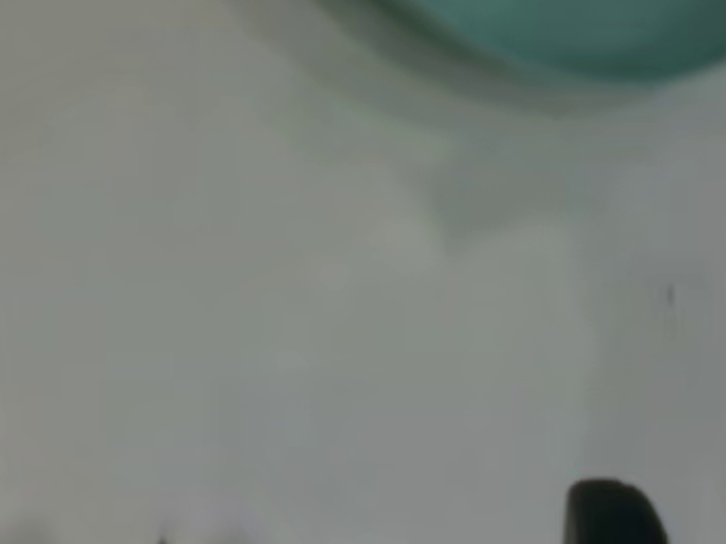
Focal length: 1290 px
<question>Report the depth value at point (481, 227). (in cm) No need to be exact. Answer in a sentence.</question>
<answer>Point (481, 227) appears at a camera distance of 32 centimetres.</answer>
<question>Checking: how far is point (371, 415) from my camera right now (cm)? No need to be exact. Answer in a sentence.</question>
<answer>Along the camera's viewing axis, point (371, 415) is 30 centimetres out.</answer>
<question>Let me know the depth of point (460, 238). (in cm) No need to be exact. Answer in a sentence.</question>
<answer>The estimated depth of point (460, 238) from the camera is 32 centimetres.</answer>
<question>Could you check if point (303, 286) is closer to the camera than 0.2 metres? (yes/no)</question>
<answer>No.</answer>
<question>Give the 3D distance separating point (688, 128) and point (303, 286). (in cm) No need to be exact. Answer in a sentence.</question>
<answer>Point (688, 128) and point (303, 286) are 13 centimetres apart.</answer>
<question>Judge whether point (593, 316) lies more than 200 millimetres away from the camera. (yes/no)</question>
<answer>Yes.</answer>
